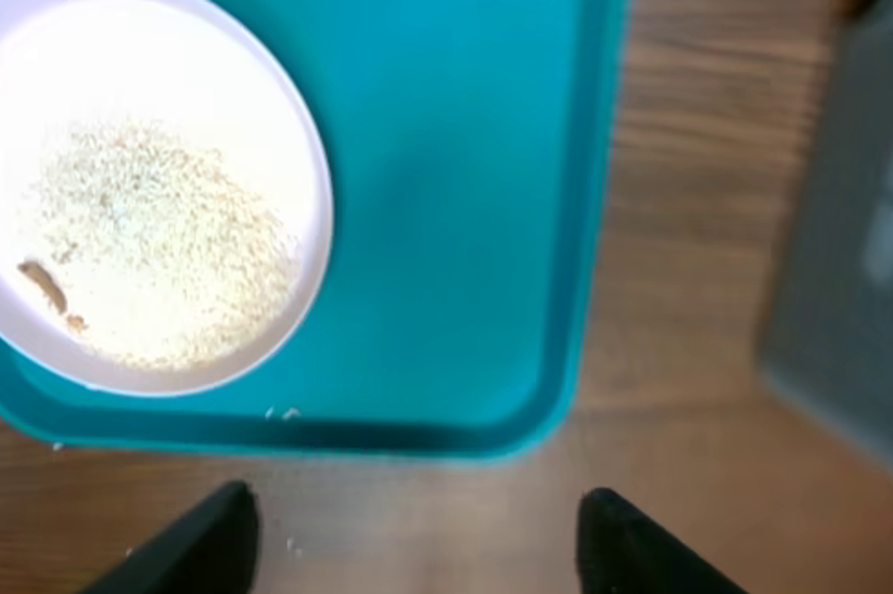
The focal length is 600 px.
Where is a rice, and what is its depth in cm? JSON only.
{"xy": [156, 243], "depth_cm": 28.1}
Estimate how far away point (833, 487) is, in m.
0.322
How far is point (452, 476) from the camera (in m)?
0.327
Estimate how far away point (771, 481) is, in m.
0.322
